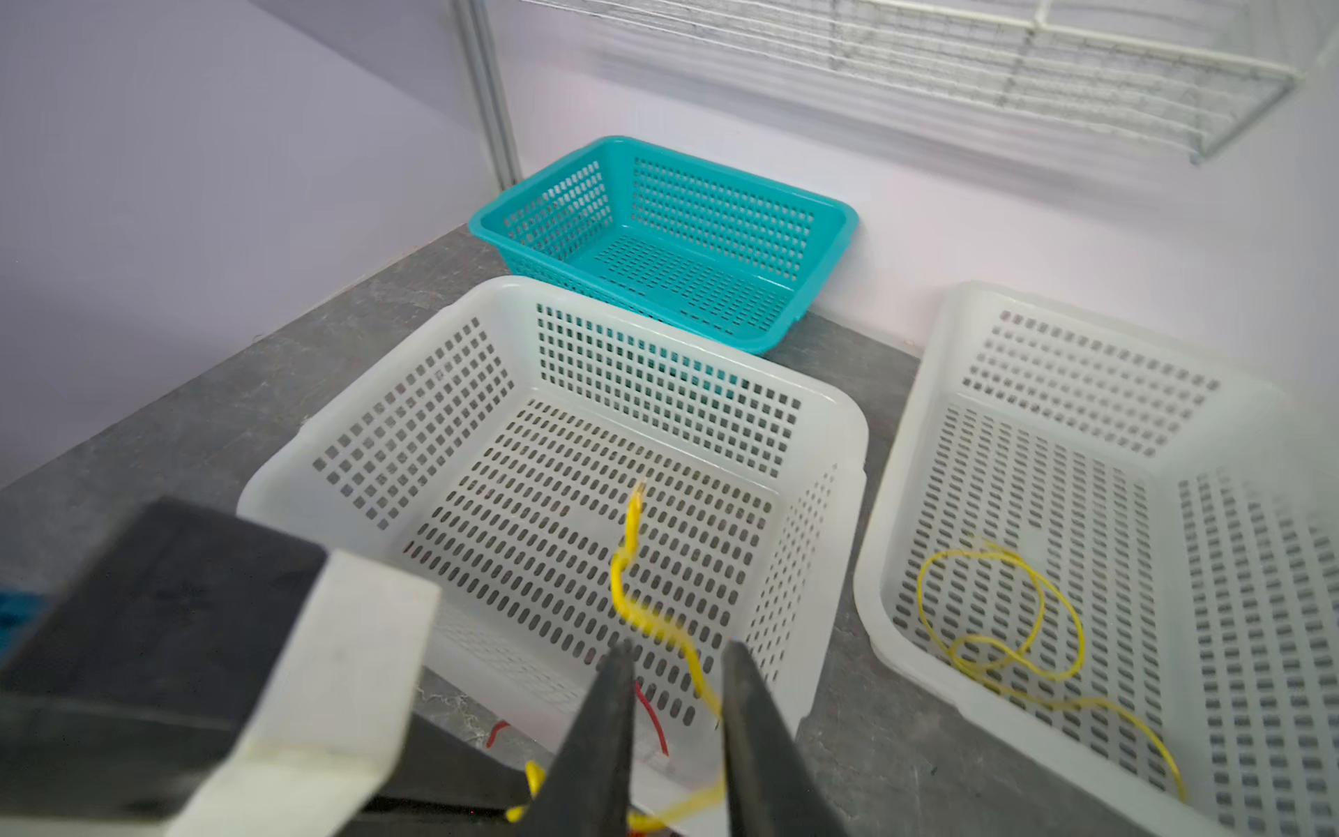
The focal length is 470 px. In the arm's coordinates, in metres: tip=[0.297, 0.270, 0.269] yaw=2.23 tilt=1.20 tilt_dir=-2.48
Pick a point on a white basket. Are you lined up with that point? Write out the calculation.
White basket: at (467, 469)
Spot straight below the gripper: (670, 774)
Gap right in the image ≈ -0.182 m
Gap up in the image ≈ 0.217 m
Image right, in the arm's axes = (cos(yaw), sin(yaw)) = (cos(2.23), sin(2.23)) = (-0.612, 0.790)
Image up, in the arm's axes = (-sin(yaw), cos(yaw)) = (-0.790, -0.612)
Move = gap right × image right + gap up × image up = -0.182 × (-0.612, 0.790) + 0.217 × (-0.790, -0.612) = (-0.060, -0.277) m
Target = tip + move = (0.297, 0.270) + (-0.060, -0.277) = (0.237, -0.007) m
Distance to move = √((-0.060)² + (-0.277)²) = 0.283 m
Lined up (within 0.02 m)? 0.283 ≥ 0.02, so no
